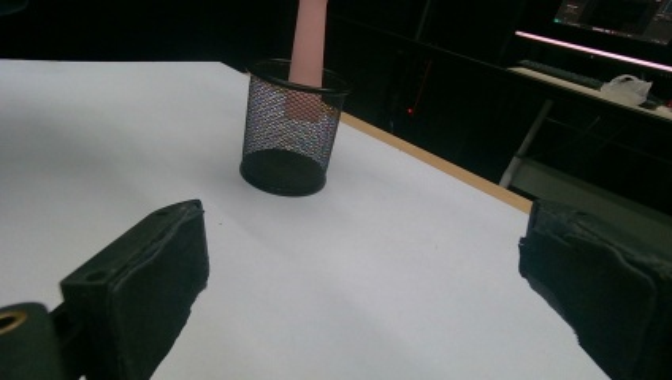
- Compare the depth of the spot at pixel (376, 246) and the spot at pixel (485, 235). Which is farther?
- The spot at pixel (485, 235)
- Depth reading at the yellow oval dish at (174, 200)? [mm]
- No yellow oval dish in view
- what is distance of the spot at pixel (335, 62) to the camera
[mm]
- 1717 mm
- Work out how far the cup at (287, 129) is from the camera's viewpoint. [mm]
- 273 mm
